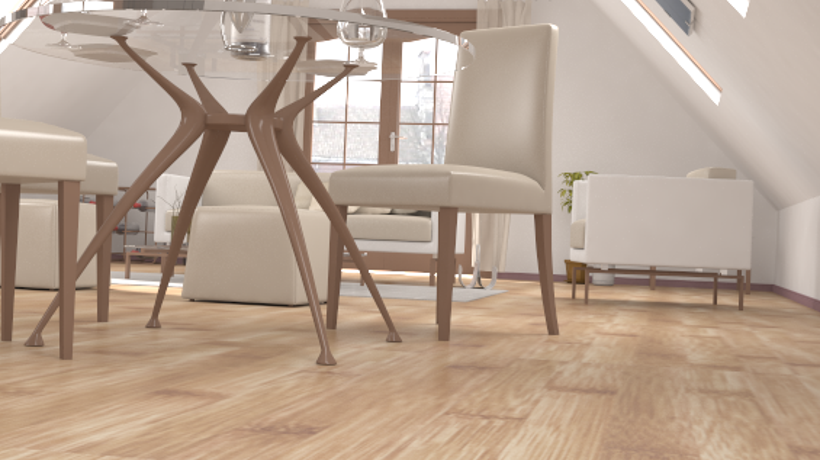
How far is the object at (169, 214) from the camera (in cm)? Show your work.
Edges: (172, 187), (157, 244)
Real size ≈ 33.7 cm
Size in the image = sqrt((172 - 157)^2 + (244 - 187)^2) = 59 px
Focal length ≈ 1290 px
Distance = focal length * real size / size in the image = 1290 * 33.7 / 59 = 736.8 cm
